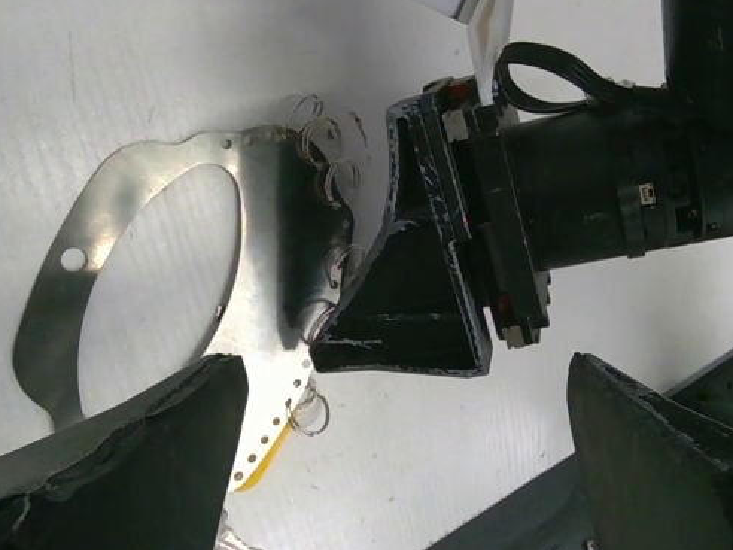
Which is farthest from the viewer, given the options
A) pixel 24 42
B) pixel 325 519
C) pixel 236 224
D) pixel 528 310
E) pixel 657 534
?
pixel 325 519

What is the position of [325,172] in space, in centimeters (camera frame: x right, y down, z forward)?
(-1.9, -4.9, 31.2)

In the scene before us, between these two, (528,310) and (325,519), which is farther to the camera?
(325,519)

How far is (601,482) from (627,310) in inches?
12.98

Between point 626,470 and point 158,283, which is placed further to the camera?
point 158,283

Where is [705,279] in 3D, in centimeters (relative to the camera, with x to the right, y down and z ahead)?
(25.1, 0.3, 46.2)

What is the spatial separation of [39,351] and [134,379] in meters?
0.038

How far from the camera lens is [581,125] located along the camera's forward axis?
207mm

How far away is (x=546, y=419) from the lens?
15.38 inches

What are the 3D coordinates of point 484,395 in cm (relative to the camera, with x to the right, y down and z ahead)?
(6.8, 6.9, 36.7)

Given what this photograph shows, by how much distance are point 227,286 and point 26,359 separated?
3.26 inches

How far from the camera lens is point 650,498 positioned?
9.4cm

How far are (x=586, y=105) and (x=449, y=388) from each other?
187 millimetres

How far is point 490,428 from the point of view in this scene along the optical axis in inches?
14.56

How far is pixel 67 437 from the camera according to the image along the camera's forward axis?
9.6 cm

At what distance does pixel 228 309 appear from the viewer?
11.54 inches

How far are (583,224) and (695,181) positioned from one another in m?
0.036

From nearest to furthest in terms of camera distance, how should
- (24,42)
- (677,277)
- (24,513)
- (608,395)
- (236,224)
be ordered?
(24,513)
(608,395)
(24,42)
(236,224)
(677,277)

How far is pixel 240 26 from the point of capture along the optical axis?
0.289 metres

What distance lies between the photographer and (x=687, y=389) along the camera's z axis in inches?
17.87

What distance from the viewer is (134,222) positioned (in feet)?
0.895

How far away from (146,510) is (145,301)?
18.9cm
